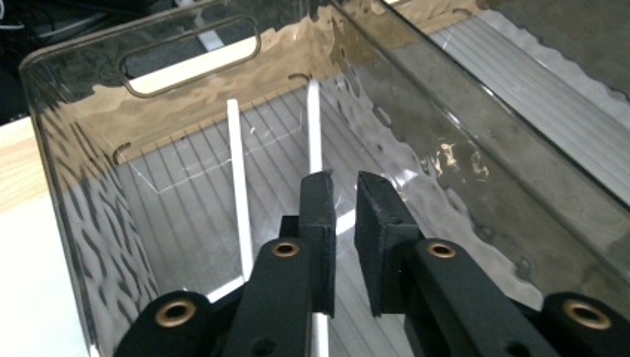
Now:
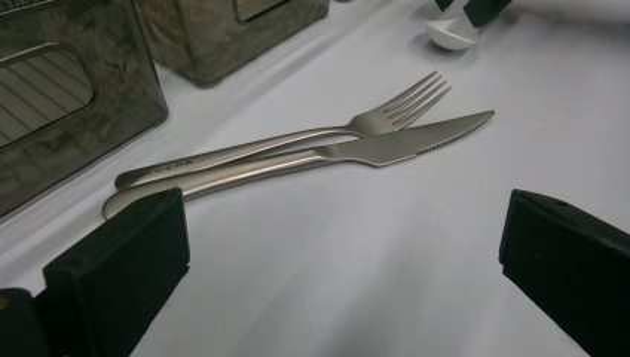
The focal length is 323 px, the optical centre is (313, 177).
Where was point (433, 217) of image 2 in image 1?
out of view
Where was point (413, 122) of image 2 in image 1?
out of view
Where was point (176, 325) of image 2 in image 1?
out of view
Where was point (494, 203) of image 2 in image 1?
out of view
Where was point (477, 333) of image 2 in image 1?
out of view
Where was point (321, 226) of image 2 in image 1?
out of view
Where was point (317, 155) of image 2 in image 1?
out of view
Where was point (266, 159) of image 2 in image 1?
out of view
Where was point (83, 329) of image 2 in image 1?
on the gripper
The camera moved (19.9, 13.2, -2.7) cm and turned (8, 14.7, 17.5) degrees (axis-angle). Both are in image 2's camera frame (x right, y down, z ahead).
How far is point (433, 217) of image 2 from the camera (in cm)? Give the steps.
Match in image 1: out of view, so can't triangulate
Estimated depth ~ 16.1 cm
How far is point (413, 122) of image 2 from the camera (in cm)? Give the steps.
Match in image 1: out of view, so can't triangulate
Estimated depth ~ 20.5 cm
